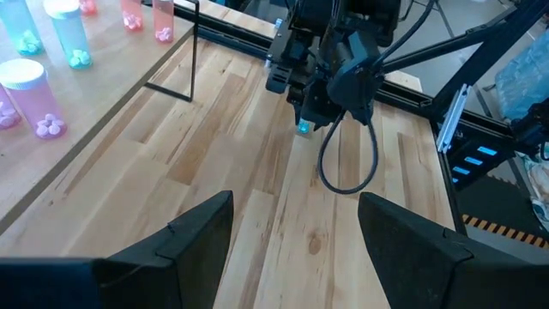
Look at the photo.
Along the gripper's own axes, the pink bottle at x=23, y=75 is offset from the fingertips by 0.187 meters to the left, 0.043 meters up and 0.102 meters forward.
